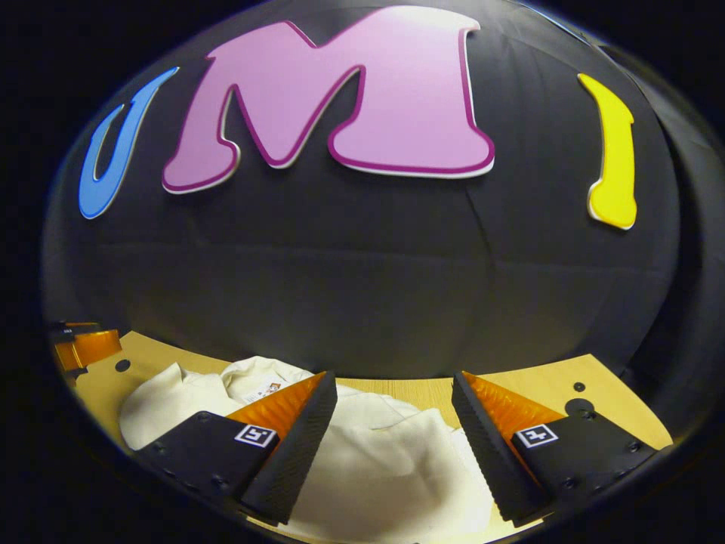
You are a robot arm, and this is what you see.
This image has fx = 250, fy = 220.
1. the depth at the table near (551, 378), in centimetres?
Approx. 27.5 cm
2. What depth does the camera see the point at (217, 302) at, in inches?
Approx. 11.2 in
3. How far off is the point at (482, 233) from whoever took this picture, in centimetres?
Approx. 21.6 cm
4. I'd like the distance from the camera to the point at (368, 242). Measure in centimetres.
Approx. 22.9 cm
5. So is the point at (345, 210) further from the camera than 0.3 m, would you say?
No
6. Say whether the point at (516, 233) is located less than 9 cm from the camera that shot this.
No
